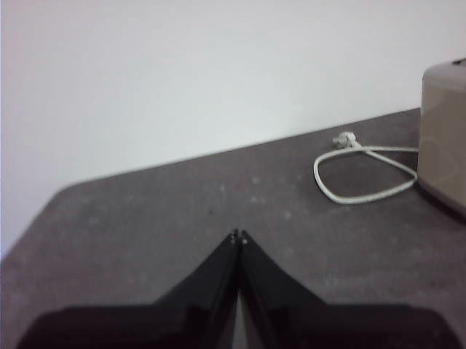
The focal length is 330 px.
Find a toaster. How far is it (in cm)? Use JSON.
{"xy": [442, 127], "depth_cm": 40.8}
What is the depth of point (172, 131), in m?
0.771
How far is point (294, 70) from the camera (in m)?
0.762
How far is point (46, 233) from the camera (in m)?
0.594
